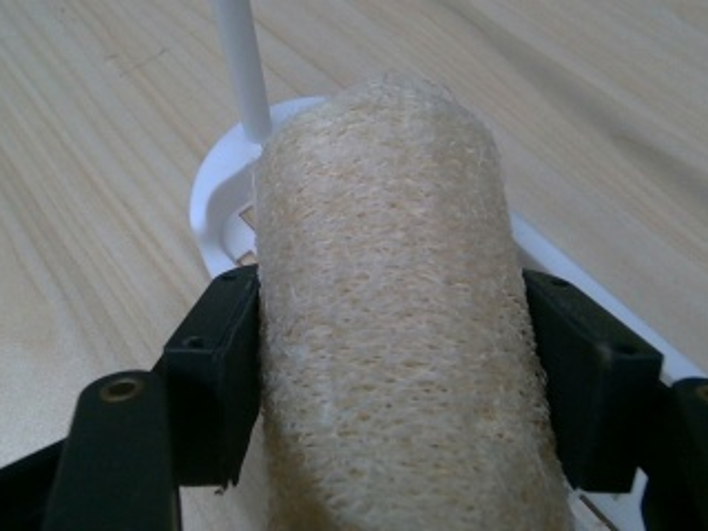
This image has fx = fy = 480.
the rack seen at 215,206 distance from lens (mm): 122
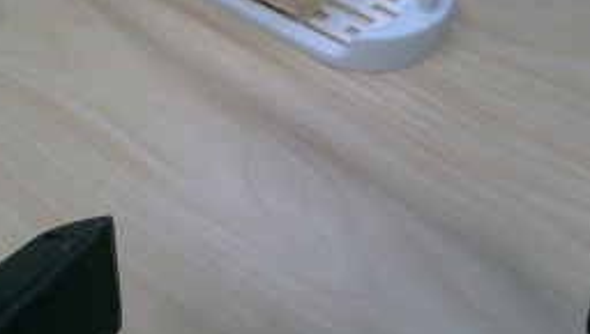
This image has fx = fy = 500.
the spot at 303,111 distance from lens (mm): 180
